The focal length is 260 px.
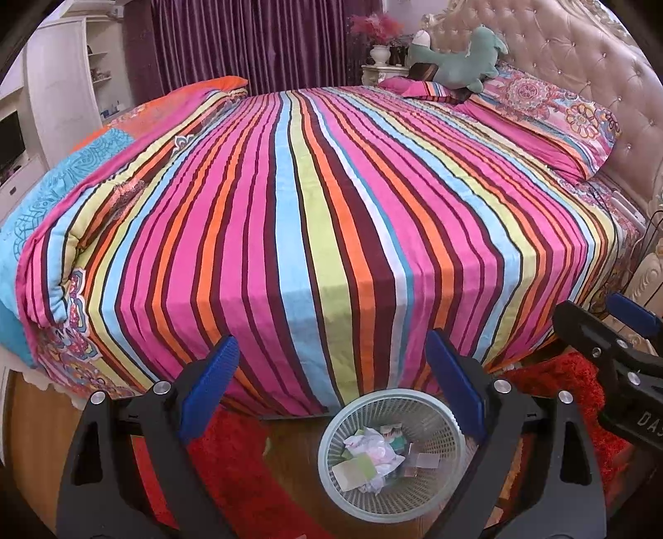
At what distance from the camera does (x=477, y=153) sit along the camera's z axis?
0.48 metres

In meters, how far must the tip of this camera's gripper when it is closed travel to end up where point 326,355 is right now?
0.18

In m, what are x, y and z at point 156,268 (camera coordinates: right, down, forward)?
(-0.227, -0.001, 0.274)

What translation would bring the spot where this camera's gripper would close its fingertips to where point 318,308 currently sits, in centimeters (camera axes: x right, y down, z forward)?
(-1.3, 0.5, 13.0)

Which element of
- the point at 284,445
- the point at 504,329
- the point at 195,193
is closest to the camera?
the point at 504,329

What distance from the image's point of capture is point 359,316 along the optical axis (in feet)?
0.89

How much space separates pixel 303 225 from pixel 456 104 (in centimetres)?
120.3

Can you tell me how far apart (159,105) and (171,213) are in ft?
2.15

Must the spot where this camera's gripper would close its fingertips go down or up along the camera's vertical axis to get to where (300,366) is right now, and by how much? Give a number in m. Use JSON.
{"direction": "down", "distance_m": 0.088}

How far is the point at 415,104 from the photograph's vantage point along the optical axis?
0.87m

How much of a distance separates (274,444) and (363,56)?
2.73 m

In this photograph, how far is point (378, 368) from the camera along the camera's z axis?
337 mm

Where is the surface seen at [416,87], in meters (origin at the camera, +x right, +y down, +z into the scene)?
(0.409, -0.882, 0.952)

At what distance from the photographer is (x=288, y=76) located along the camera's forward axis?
86.44 inches

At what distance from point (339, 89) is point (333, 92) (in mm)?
177

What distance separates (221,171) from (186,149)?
29.7 centimetres

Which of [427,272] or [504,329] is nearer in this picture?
[427,272]

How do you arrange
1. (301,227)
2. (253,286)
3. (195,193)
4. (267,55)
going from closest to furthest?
(253,286) → (301,227) → (195,193) → (267,55)

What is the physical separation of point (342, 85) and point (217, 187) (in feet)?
9.16

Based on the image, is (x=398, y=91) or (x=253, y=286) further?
(x=398, y=91)

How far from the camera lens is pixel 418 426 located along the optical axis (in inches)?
17.75

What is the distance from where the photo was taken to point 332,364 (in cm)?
31.5

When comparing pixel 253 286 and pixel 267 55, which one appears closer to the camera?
pixel 253 286

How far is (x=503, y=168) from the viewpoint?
1.420 ft

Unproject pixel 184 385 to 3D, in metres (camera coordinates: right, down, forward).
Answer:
(-0.050, 0.040, 0.070)

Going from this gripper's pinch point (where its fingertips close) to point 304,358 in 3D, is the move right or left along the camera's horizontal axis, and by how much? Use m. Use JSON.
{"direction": "left", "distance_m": 0.033}

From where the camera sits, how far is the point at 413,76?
3.681 ft
